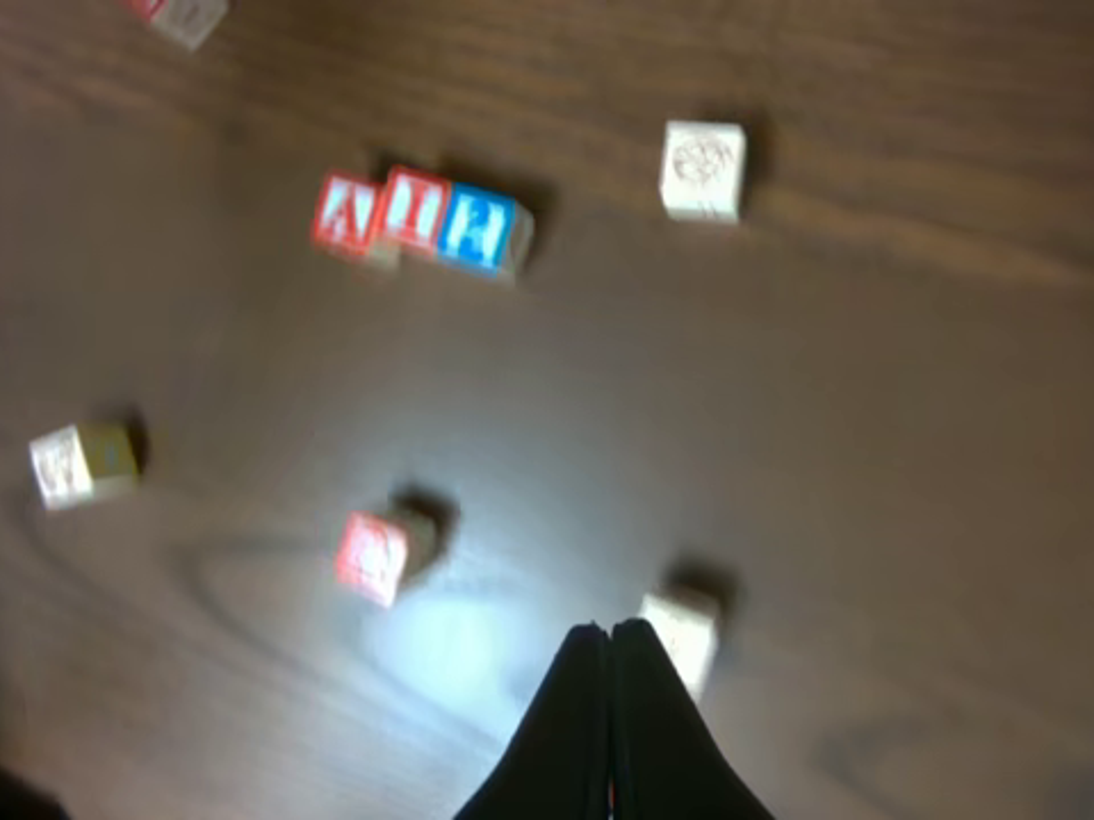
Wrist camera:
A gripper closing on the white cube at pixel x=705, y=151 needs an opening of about 0.032 meters.
